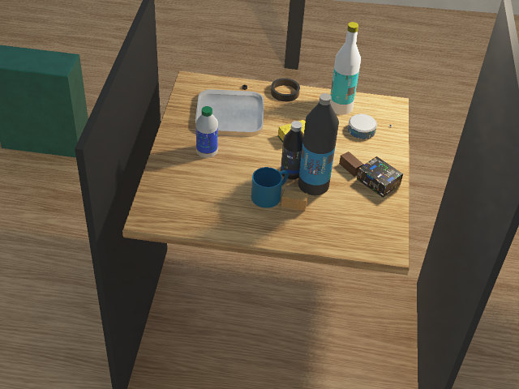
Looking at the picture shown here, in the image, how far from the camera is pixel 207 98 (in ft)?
8.09

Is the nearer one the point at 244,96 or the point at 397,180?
the point at 397,180

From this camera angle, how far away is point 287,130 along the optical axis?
7.621 feet

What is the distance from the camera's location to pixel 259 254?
2.05m

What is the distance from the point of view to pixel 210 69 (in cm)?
412.2

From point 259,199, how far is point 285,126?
30.8 centimetres

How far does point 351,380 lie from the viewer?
282.7 centimetres

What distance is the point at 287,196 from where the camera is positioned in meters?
2.12

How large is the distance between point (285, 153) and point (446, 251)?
2.499 feet

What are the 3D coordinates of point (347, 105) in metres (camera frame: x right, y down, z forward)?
(0.271, -0.274, 2.424)

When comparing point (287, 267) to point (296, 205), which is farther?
point (287, 267)

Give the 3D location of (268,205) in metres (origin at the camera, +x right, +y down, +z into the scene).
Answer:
(0.025, 0.030, 2.136)

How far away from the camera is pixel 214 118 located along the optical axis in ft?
7.25

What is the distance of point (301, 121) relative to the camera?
7.727 ft

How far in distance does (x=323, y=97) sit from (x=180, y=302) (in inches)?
52.00

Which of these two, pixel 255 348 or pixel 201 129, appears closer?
pixel 201 129

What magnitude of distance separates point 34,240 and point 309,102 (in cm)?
139.7

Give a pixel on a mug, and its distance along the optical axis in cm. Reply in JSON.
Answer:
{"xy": [270, 181], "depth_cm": 217.9}
